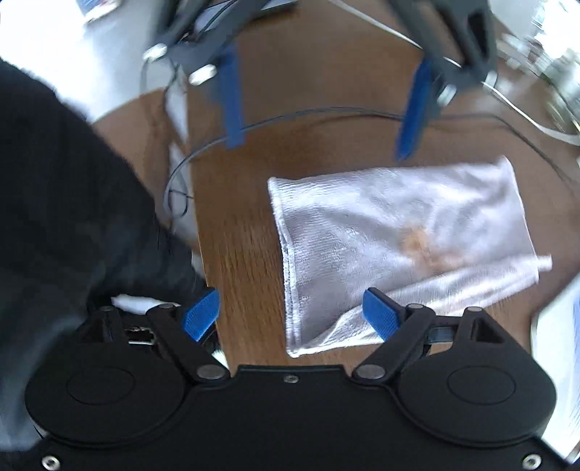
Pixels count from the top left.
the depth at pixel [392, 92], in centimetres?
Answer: 29.8
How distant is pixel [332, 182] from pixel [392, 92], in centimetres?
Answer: 16.1
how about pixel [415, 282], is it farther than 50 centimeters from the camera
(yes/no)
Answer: No
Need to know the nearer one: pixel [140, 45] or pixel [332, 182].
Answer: pixel [332, 182]
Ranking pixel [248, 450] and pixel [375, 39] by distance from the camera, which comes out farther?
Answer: pixel [375, 39]
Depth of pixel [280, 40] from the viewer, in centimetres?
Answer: 32.0
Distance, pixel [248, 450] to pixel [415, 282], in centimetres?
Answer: 24.9
